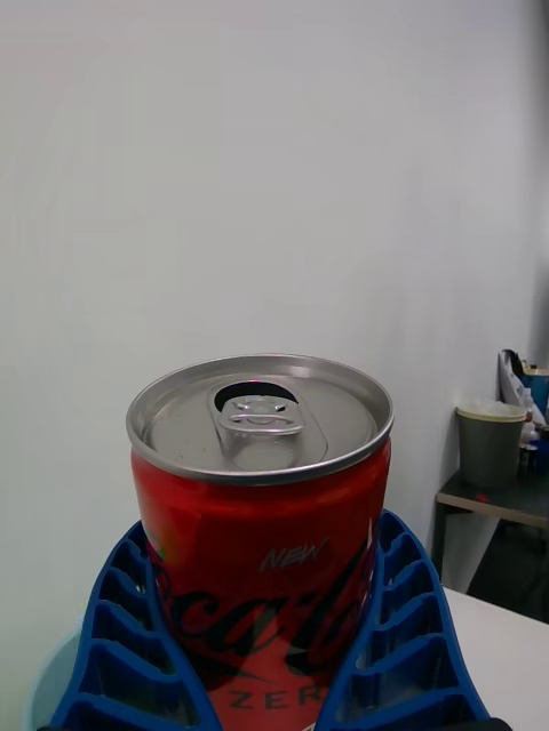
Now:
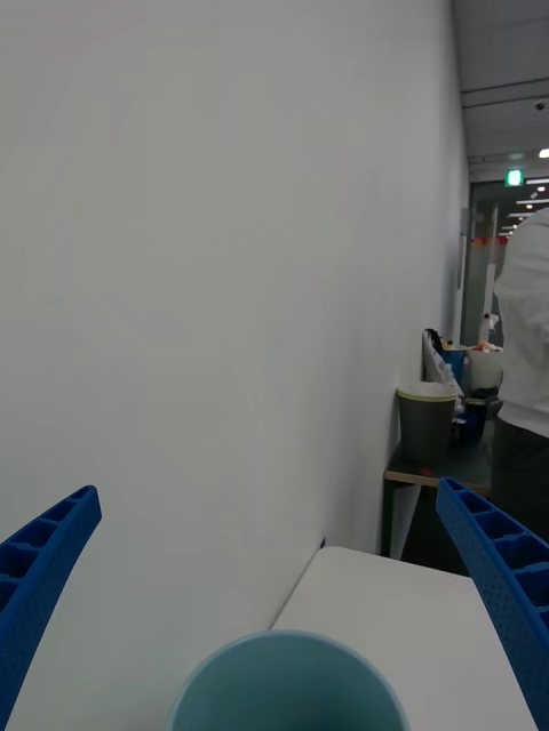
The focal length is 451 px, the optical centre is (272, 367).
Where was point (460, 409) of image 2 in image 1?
[533, 435]
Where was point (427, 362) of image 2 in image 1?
[503, 385]
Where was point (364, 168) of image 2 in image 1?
[406, 165]
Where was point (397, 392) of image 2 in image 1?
[457, 410]
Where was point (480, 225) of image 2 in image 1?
out of view
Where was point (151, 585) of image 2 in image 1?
[96, 529]
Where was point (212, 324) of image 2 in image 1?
[185, 288]
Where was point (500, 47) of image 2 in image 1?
out of view
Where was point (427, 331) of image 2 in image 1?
[504, 352]
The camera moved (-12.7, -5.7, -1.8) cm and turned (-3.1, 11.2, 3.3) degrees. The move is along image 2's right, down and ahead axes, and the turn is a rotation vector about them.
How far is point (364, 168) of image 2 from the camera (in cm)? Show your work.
In image 1: (406, 165)
Lens distortion: small
Without the rotation = (406, 165) rotated by (3.1, -11.2, -3.3) degrees = (304, 138)
Parallax in x = 304 − 364 = -60 px
Pixels from centre = 304 − 272 = 32 px
Depth = (focal length × move right − pixels from centre × move ahead) / parallax = (451 × (-12.7) − 32 × (-1.8)) / (-60) = (-5727.7 − (-57.6)) / (-60) = -5670.1 / (-60) = 94.5 cm
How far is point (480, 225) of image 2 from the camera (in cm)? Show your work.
In image 1: out of view, so can't triangulate
Depth by eye ≈ 419.8 cm
